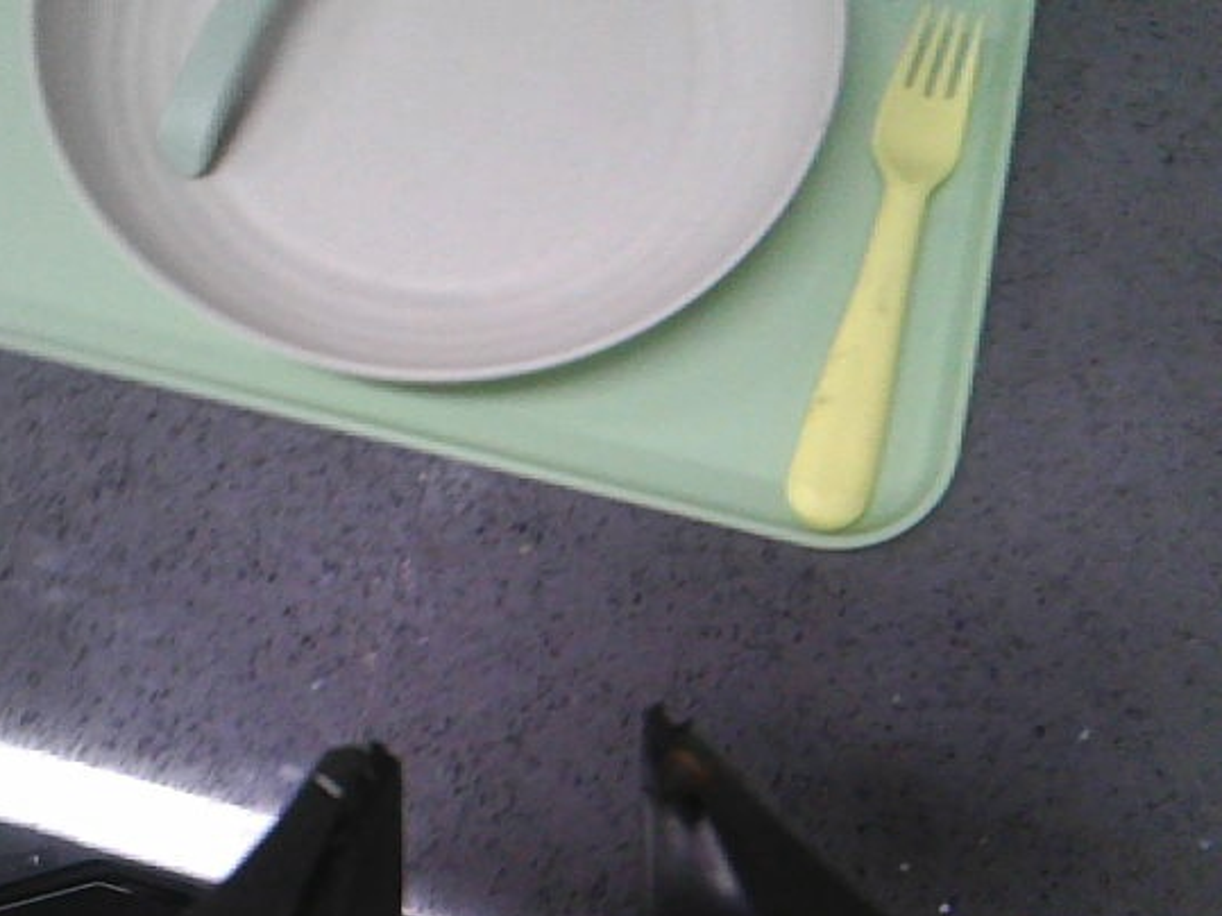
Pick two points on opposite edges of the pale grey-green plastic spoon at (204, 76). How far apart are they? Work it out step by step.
Actual size: about 1.8 cm
Edges: (183, 67), (241, 92)
Size in the image = sqrt((241 - 183)^2 + (92 - 67)^2) = 63 px
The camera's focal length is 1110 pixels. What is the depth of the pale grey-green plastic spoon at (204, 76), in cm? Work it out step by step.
Depth = focal length * actual size / size in the image = 1110 * 1.8 / 63 = 31.7 cm
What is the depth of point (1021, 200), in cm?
32.7
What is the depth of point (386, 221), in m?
0.328
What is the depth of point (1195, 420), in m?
0.311
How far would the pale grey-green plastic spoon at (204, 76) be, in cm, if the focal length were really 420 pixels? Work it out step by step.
Depth = focal length * actual size / size in the image = 420 * 1.8 / 63 = 12.0 cm
